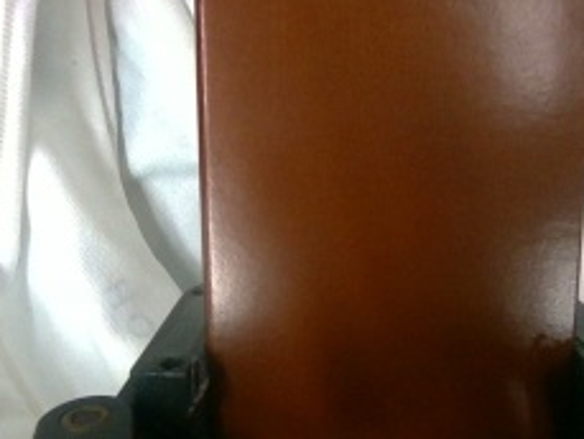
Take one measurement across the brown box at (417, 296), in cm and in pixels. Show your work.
Physical size ≈ 5.2 cm
Edges: (207, 296), (575, 296)
Apparent size = 575 - 207 = 368 px
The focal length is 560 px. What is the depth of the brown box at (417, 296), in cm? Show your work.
Distance = focal length * physical size / apparent size = 560 * 5.2 / 368 = 7.9 cm
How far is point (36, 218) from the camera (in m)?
0.17
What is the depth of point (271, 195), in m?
0.08
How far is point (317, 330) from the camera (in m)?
0.08
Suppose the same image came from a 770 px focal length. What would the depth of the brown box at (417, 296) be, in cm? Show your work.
Distance = focal length * physical size / apparent size = 770 * 5.2 / 368 = 10.9 cm
